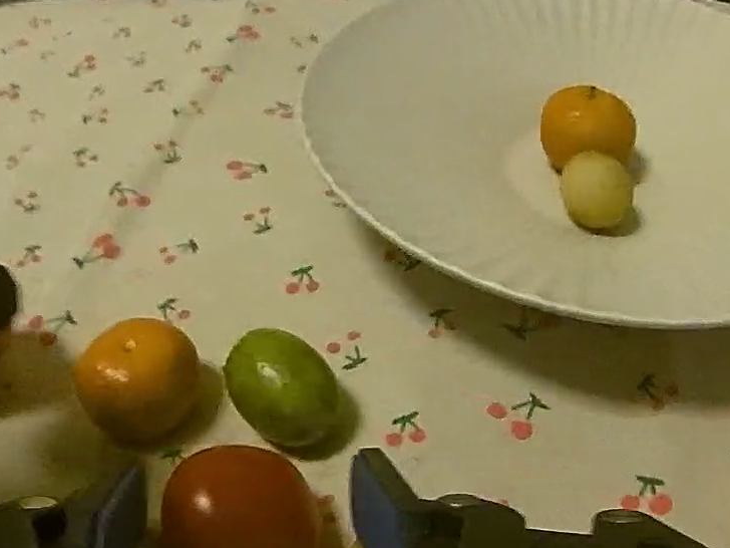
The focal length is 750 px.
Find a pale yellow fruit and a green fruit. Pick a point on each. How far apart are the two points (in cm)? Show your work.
Pale yellow fruit: at (599, 189), depth ≈ 22.7 cm
Green fruit: at (281, 387), depth ≈ 19.3 cm
Offset across the image ≈ 12.2 cm
Depth offset = 22.7 − 19.3 = 3.4 cm
Total distance = √(offset across the image² + depth offset²) = √(12.2² + 3.4²) = 12.7 cm
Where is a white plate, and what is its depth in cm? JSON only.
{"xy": [433, 96], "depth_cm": 27.8}
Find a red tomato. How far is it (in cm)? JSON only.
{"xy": [241, 523], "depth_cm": 15.8}
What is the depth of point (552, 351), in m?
0.208
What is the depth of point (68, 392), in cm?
22.5
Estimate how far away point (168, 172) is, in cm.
29.9
